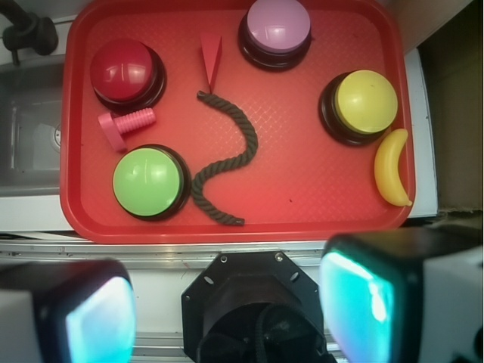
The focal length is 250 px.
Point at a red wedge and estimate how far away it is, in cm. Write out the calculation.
Position in the image: (211, 58)
Opposite edges: (210, 33), (210, 90)
Span in the image = 90 - 33 = 57 px
True span ~ 6.2 cm
Distance = focal length * true span / span in the image = 250 * 6.2 / 57 = 27.2 cm
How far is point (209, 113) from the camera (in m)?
0.29
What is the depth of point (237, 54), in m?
0.30
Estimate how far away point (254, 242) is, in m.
0.28
